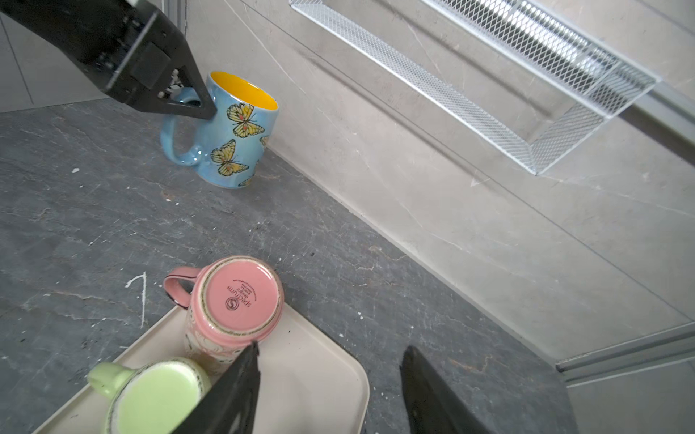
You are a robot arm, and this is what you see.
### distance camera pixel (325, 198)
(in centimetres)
Its depth is about 57.1 centimeters.

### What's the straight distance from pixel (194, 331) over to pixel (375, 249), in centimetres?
Roughly 38.6 centimeters in a straight line.

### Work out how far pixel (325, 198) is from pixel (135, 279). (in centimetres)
That's roughly 36.7 centimeters.

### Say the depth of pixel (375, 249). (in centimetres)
Around 53.6 centimeters.

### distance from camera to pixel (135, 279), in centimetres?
Maybe 31.2 centimeters.

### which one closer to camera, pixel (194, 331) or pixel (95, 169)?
Closer: pixel (194, 331)

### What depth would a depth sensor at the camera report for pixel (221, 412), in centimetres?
The depth is 6.4 centimeters.

